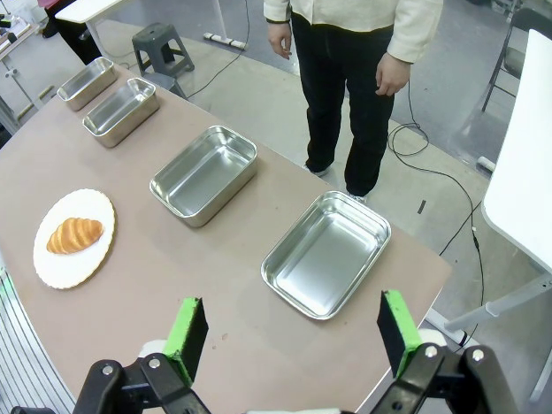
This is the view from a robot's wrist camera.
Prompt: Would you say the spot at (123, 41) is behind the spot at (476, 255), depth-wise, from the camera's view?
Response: yep

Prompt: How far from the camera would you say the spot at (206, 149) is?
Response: 0.61 m

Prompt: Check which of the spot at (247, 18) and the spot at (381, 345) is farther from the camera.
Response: the spot at (247, 18)

